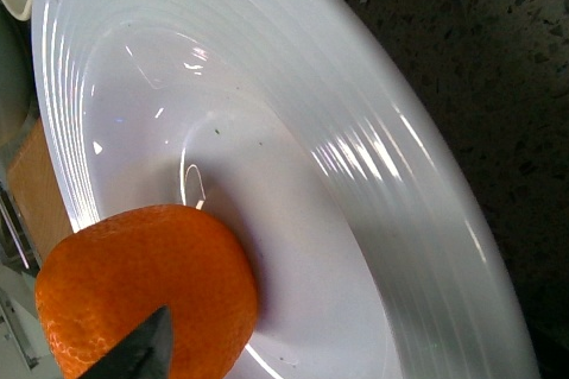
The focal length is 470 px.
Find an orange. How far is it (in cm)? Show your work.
Location: (143, 259)
Edges: (51, 347), (251, 271)
Apparent size = sqrt((251 - 51)**2 + (347 - 271)**2) = 214 px
True size ~ 6.5 cm
Depth = focal length * true size / apparent size = 470 * 6.5 / 214 = 14.3 cm
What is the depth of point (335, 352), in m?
0.147
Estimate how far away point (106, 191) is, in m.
0.192
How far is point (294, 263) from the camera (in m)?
0.147
